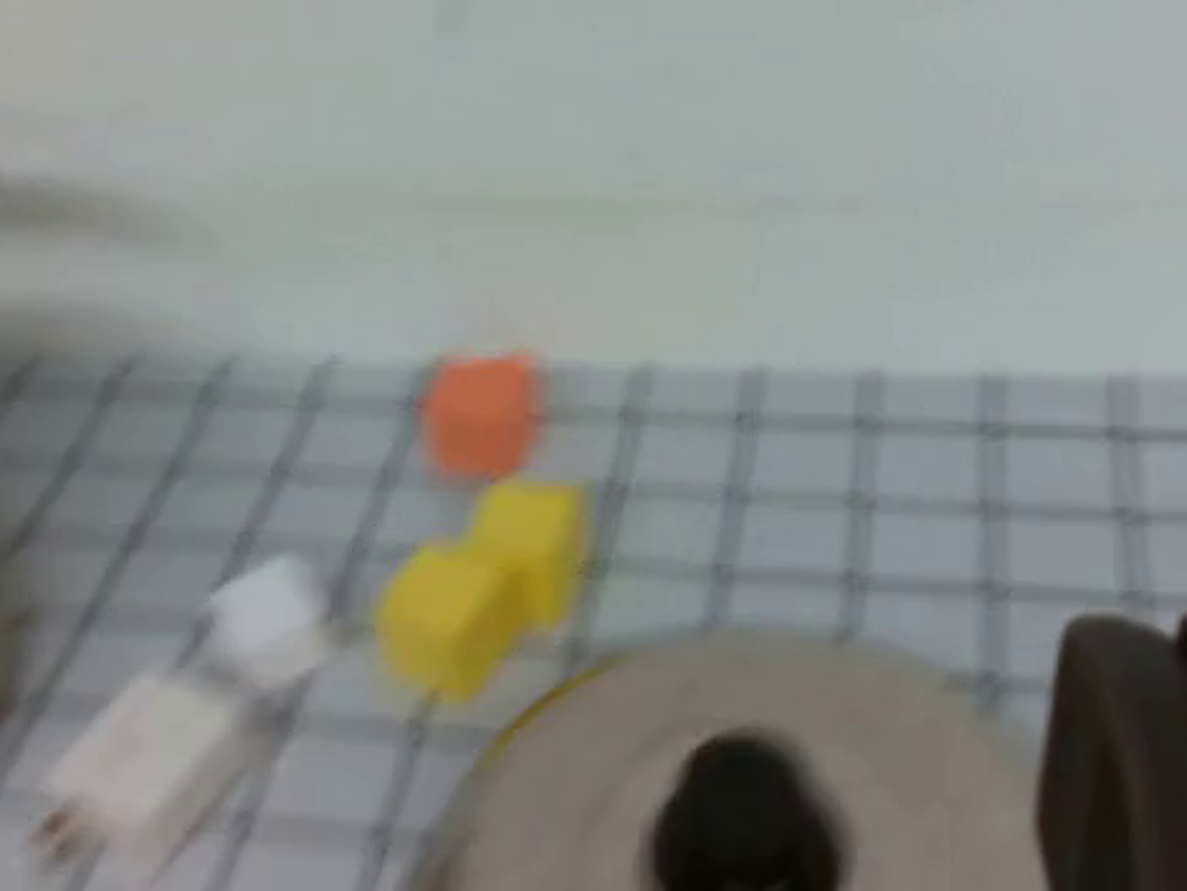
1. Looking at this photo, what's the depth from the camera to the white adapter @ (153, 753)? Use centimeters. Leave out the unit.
51.6
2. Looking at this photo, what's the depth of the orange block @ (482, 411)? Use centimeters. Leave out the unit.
62.1
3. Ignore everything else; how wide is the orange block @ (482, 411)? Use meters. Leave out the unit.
0.050
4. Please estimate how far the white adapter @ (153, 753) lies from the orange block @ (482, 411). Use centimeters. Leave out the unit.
18.3
